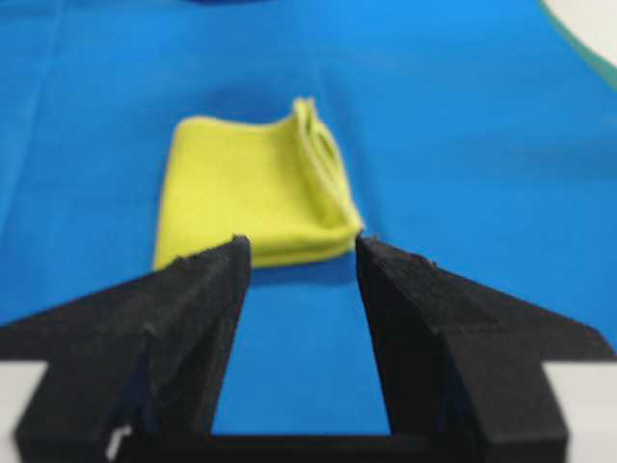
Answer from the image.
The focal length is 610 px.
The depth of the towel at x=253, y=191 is 0.44 metres.
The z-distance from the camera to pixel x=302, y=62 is 0.56 metres.
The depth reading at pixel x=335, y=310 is 0.39 metres.
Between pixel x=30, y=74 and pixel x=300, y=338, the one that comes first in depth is pixel x=300, y=338.
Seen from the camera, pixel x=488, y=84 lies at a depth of 0.52 metres.
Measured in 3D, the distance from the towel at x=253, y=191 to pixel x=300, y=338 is 0.12 metres.
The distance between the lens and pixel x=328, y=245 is 0.41 metres.
